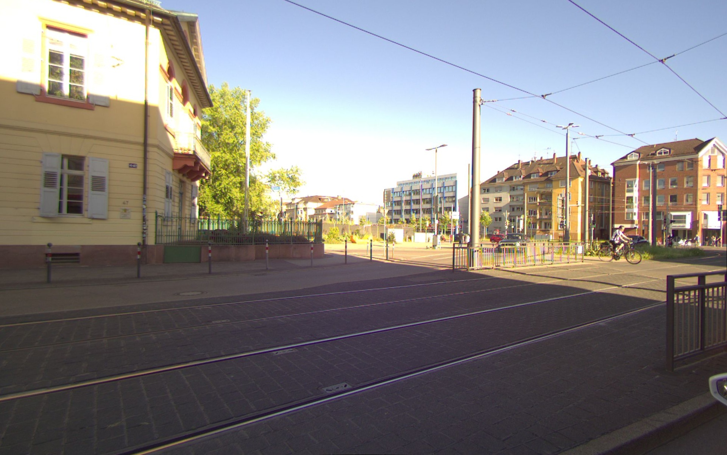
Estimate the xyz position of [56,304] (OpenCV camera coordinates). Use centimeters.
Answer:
(-571, 131, 686)

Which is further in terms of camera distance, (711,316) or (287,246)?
(287,246)

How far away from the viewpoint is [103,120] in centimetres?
1308

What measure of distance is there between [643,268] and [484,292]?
9795 mm

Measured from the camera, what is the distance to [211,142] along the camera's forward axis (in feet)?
175

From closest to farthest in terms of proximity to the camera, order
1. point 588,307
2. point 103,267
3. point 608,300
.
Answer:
point 588,307
point 608,300
point 103,267

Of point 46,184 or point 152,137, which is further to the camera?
point 152,137

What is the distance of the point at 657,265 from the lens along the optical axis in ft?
50.8

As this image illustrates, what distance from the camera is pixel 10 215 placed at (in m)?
11.8

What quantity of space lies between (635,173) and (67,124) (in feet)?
312

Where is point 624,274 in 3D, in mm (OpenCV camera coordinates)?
(8349, 1367, 12029)

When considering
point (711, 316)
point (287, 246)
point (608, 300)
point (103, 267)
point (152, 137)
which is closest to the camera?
point (711, 316)

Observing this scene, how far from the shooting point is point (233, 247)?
15551 millimetres

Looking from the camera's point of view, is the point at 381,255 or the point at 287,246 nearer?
the point at 287,246

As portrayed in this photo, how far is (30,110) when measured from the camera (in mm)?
12041

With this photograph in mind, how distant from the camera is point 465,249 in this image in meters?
13.0

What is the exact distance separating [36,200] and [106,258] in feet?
8.76

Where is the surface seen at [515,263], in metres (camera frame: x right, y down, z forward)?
(6.03, 1.29, 15.04)

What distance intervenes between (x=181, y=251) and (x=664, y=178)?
91424mm

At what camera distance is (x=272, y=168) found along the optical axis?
190ft

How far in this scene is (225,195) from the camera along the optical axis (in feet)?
179

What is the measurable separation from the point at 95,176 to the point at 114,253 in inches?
104

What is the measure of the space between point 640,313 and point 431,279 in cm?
490
